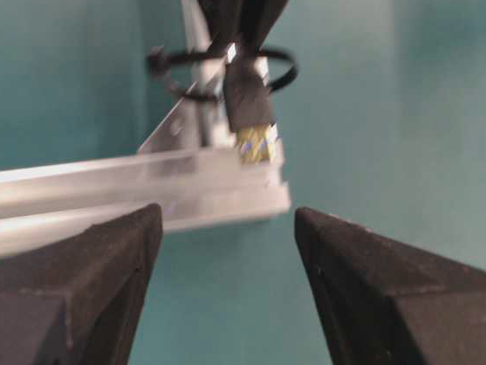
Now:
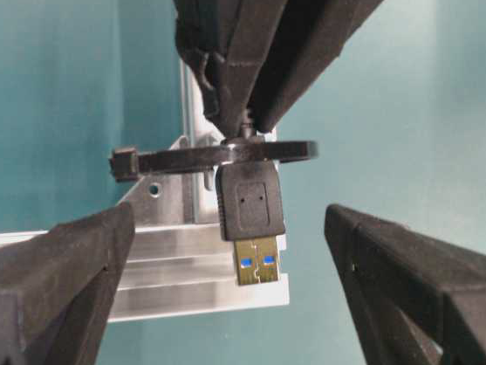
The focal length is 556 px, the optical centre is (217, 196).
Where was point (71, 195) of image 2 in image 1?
[108, 146]
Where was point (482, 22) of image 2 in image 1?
out of view
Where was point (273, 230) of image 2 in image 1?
[265, 121]
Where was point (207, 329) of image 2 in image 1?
[225, 250]
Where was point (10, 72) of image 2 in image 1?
[57, 55]
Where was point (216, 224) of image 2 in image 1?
[225, 149]
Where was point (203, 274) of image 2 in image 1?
[218, 189]
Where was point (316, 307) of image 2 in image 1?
hidden
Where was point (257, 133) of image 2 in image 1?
[246, 52]
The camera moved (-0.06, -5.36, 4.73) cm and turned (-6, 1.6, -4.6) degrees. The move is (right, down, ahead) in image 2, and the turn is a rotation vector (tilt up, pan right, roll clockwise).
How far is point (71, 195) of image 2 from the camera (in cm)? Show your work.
In image 1: (108, 146)
Lens distortion: small
With the camera's turn undone = (108, 146) rotated by (6, -1.6, 4.6) degrees = (97, 77)
Parallax in y = 77 - 195 = -118 px
Pixels from centre = 77 - 196 = -119 px
Depth = (focal length * move down - pixels from centre * move ahead) / parallax = (556 * (-5.36) - (-119) * 4.73) / (-118) = (-2980.16 - (-562.87)) / (-118) = -2417.29 / (-118) = 20.5 cm
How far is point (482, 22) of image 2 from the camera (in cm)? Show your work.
In image 1: out of view, so can't triangulate
Depth ≈ 23.8 cm
